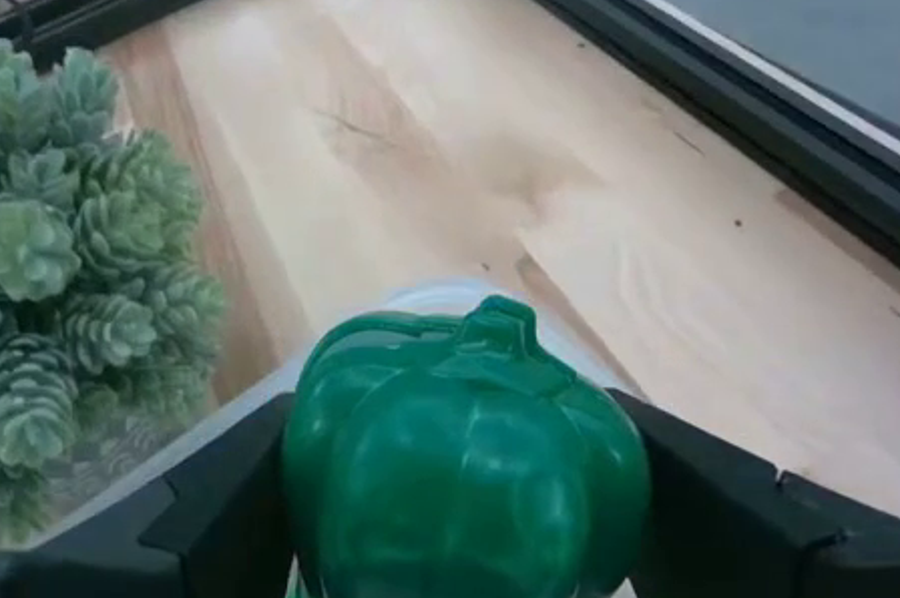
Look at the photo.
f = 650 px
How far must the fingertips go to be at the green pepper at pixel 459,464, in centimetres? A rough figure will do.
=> 4
